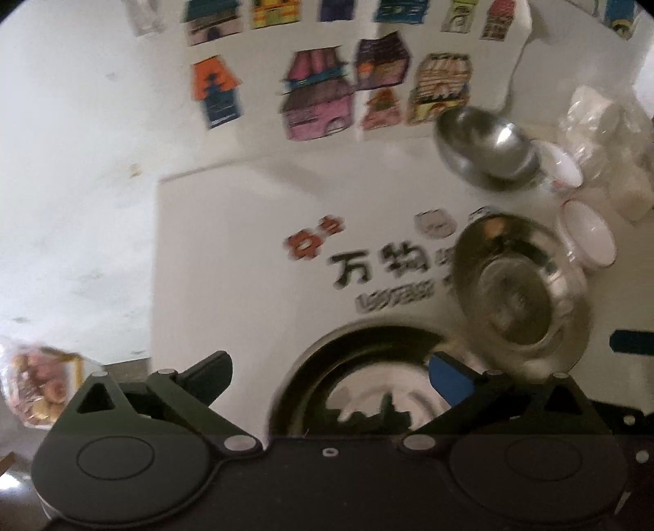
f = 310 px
**Is the spot at pixel <368, 134> located more distant from the camera compared to the spot at pixel <445, 516>? (yes/no)**
yes

**Is the spot at pixel <240, 100> located more distant from the camera compared to the spot at pixel <398, 170>? (yes/no)**
no

**Is the spot at pixel <361, 314> located more distant from the camera compared to the spot at pixel <545, 452>? (yes/no)**
yes

**Where along the depth axis is the spot at pixel <331, 309>, counting from the camera?**
~25.3cm

**What distance separates the spot at pixel <398, 170> from the spot at pixel <545, 452>?**
~32.2cm

**Measure the spot at pixel <368, 134> to the spot at pixel <240, 100>, straight line.**
~15.8cm

**Compute the norm of the vector from the spot at pixel <361, 314> to the spot at pixel <331, 309>.**
~2.5cm

